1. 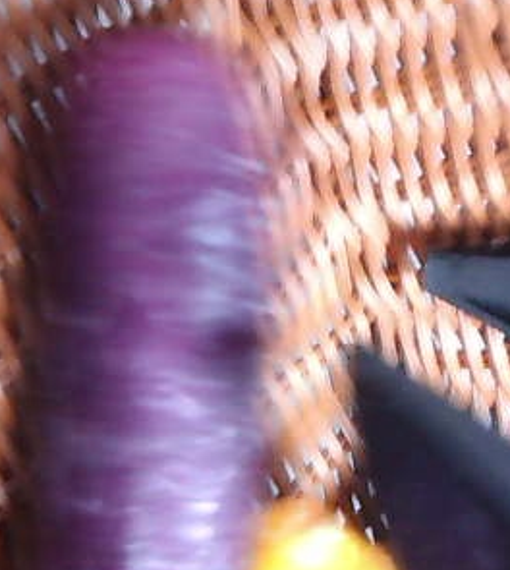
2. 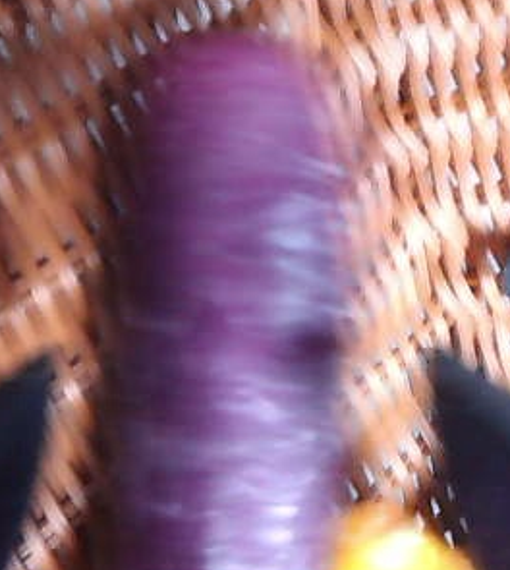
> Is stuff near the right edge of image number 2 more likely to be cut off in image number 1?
no
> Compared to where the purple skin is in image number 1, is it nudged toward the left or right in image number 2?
right
